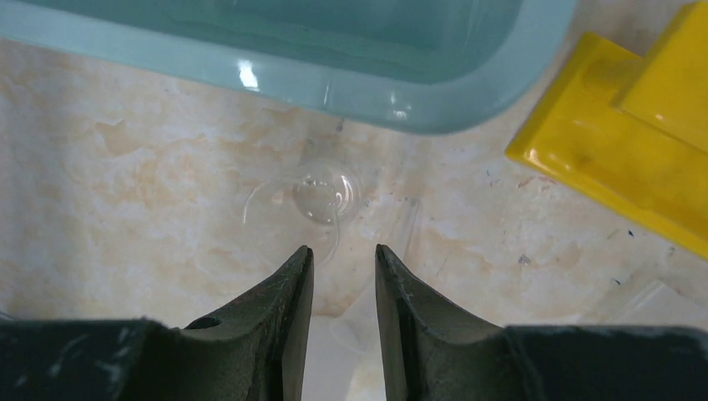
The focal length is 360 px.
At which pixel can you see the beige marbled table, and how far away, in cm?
(124,184), 30.3 cm

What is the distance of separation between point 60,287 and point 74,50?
0.350m

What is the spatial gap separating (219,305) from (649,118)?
1.045 ft

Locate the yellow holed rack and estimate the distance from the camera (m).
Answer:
(634,142), 0.196 m

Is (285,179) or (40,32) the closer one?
(40,32)

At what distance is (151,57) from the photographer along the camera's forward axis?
106mm

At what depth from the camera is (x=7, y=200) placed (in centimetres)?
34.0

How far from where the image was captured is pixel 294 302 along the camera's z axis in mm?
96

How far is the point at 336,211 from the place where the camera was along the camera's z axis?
0.870ft

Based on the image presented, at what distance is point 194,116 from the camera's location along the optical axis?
26.9cm

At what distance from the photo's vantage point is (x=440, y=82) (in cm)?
9.1

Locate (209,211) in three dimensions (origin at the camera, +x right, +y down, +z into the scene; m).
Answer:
(-0.117, 0.007, 0.291)

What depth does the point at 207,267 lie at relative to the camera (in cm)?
30.8

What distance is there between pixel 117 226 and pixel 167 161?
0.088 meters

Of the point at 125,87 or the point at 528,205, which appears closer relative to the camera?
the point at 528,205

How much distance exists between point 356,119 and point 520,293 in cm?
21.1

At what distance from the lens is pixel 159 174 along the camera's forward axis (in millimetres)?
291

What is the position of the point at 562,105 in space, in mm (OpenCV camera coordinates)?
(116, -54, 199)

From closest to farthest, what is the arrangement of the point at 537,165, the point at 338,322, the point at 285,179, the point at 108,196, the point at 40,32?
1. the point at 40,32
2. the point at 537,165
3. the point at 285,179
4. the point at 338,322
5. the point at 108,196
